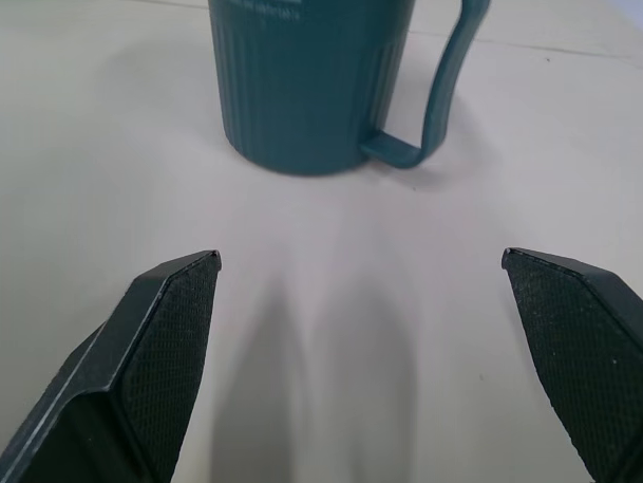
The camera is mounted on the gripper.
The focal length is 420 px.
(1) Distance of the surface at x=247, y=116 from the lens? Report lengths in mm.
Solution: 166mm.
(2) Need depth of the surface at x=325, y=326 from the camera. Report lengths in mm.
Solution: 131mm.
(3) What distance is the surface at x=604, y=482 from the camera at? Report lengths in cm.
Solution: 6.6cm.
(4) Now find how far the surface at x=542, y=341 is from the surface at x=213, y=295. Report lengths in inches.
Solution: 2.8in.
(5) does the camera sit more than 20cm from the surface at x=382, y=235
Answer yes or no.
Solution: No.
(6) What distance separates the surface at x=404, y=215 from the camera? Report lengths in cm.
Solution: 17.0cm.
